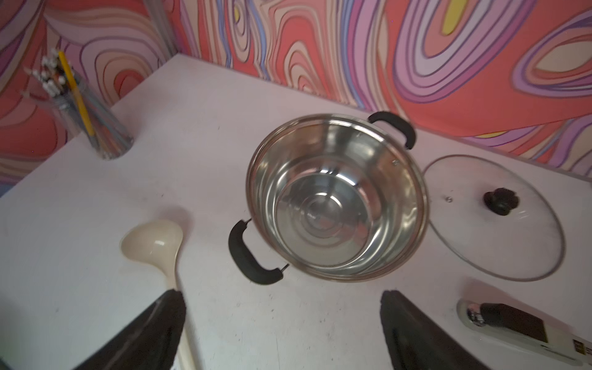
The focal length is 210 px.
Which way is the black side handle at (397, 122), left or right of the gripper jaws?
Right
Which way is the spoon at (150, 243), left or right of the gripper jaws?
Left
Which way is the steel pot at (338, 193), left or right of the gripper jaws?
Right
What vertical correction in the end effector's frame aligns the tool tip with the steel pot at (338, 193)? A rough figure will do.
11 cm down
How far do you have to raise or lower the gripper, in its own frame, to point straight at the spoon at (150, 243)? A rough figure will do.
17 cm down
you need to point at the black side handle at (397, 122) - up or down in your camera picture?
Up
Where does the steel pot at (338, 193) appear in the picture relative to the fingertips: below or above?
Above
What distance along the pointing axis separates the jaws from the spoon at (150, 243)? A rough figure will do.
Approximately 23 cm
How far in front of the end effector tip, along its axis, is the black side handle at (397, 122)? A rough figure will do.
Approximately 31 cm
